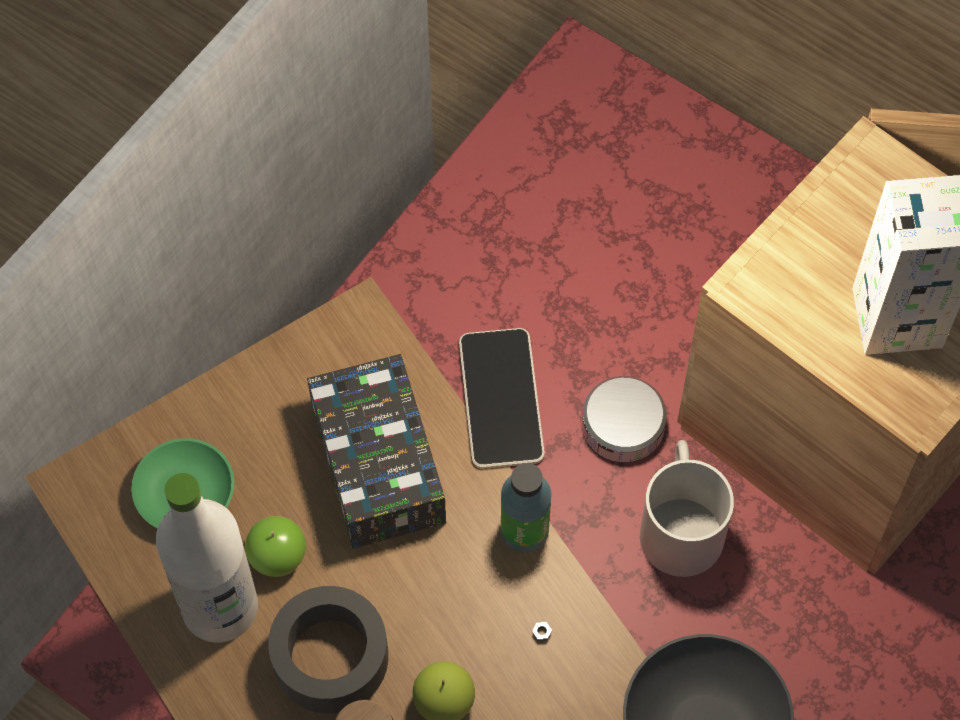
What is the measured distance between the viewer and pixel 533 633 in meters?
2.171

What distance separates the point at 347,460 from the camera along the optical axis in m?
2.183

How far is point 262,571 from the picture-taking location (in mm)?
2173

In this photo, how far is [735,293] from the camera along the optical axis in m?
2.007

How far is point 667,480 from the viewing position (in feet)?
7.155

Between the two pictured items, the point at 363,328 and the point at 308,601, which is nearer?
the point at 308,601

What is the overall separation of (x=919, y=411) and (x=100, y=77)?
5.465ft

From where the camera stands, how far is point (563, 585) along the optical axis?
2198 mm

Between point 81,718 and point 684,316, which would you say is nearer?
point 684,316

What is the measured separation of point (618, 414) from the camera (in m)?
2.243

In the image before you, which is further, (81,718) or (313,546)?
(81,718)

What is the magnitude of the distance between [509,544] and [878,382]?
438 millimetres

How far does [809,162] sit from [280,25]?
1.946 ft

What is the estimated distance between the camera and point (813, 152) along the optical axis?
3188mm

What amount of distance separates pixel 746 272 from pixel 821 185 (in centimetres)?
11.8

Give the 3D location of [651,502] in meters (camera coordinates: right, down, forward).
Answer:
(0.170, 0.142, 2.200)

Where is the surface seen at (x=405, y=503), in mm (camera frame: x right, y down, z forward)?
(-73, 140, 2163)
